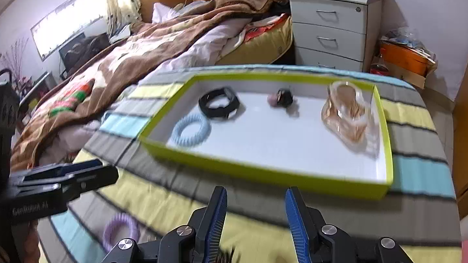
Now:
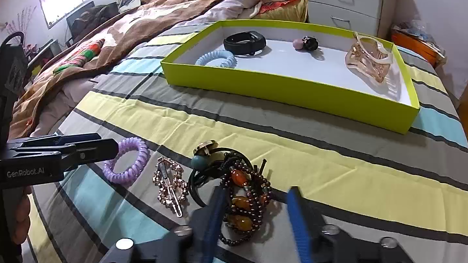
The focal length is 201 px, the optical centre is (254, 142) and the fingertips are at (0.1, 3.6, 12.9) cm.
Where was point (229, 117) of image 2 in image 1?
[204, 196]
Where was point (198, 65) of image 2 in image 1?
[172, 144]
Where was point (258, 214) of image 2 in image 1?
out of view
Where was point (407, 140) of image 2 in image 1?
[382, 207]
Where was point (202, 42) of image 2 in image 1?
[178, 104]
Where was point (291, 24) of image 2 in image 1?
[266, 74]
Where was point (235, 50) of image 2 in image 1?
[210, 112]
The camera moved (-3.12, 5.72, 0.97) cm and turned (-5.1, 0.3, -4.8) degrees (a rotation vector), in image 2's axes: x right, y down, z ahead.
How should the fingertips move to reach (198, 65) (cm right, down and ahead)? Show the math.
Match in image 1: (172, 144)
Lens distortion: too large to triangulate
Depth by eye ≈ 18.6 cm
Right of the camera ≈ -5.6 cm
Down from the camera ≈ -7.7 cm
From the fingertips = (right, down, depth) − fingertips = (-5.6, -7.7, 18.6) − (0.1, 3.6, 12.9) = (-5.7, -11.3, 5.7) cm
Between the fingers? no
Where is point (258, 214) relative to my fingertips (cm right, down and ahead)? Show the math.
Match in image 1: out of view, so can't triangulate
Depth by eye ≈ 11.6 cm
Right of the camera = (x − centre x) × depth ÷ focal length = (258 − 254) × 11.6 ÷ 201 = 0.2 cm
Down from the camera = (y − centre y) × depth ÷ focal length = (214 − 142) × 11.6 ÷ 201 = 4.2 cm
From the fingertips = (right, down, depth) − fingertips = (0.2, 4.2, 11.6) − (0.1, 3.6, 12.9) = (0.1, 0.6, -1.3) cm
Between the fingers? yes
